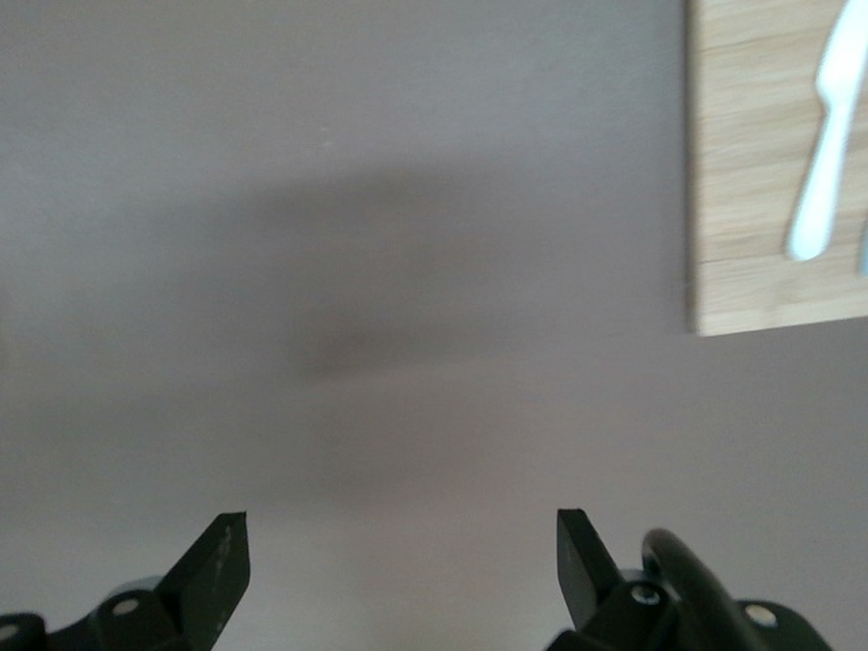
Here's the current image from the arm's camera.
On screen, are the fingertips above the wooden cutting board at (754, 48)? No.
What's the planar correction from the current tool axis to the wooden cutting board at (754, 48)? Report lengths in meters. Right 0.205 meters, then up 0.210 meters.
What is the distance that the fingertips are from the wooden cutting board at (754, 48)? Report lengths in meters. Roughly 0.341 meters.
